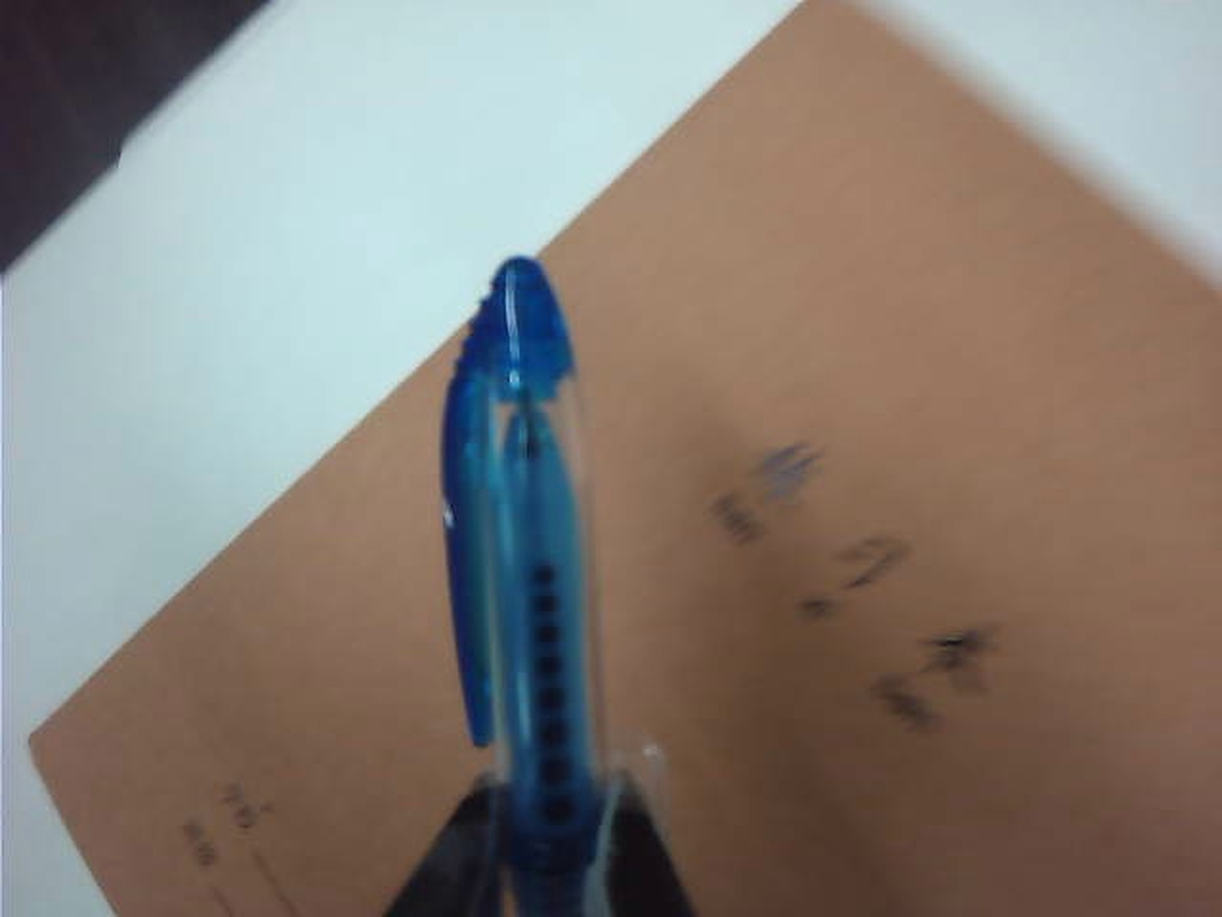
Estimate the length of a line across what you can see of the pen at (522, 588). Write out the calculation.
Physical span: about 1.4 cm
Endpoints: (451, 595), (582, 584)
Apparent span = sqrt((582 - 451)^2 + (595 - 584)^2) = 131 px
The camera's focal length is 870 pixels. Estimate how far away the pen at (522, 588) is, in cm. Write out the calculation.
Distance = focal length * physical span / apparent span = 870 * 1.4 / 131 = 9.3 cm
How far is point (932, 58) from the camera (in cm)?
17.6
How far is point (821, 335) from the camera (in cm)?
17.1
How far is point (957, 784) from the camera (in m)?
0.152
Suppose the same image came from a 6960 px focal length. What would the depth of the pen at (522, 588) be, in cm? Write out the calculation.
Distance = focal length * physical span / apparent span = 6960 * 1.4 / 131 = 74.4 cm
